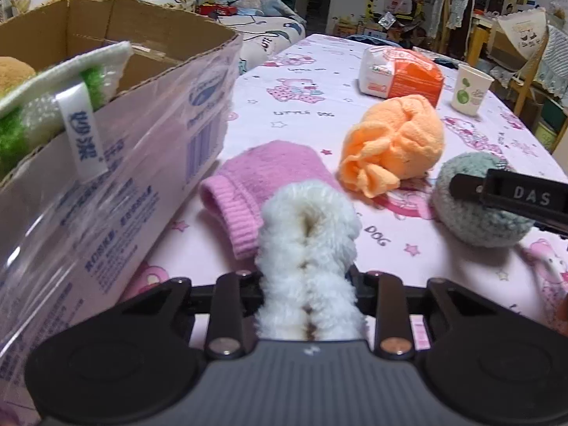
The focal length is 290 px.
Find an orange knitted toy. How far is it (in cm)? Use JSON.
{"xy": [396, 142], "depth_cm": 20.6}
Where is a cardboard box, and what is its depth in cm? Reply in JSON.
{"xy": [74, 241], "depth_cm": 6.9}
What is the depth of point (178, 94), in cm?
10.6
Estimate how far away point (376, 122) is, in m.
0.202
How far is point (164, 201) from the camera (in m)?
0.132
